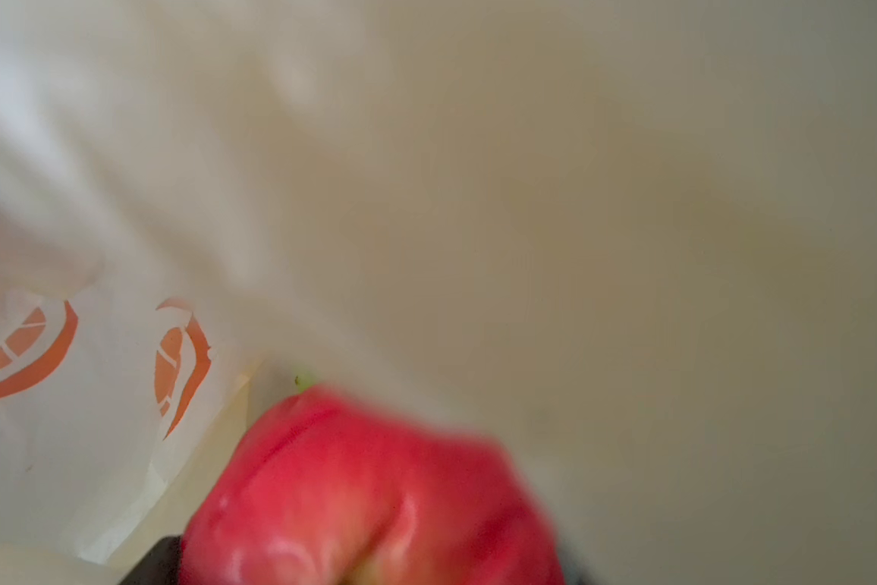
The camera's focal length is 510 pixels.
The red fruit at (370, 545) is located 0.02 meters from the end effector's fingertips.
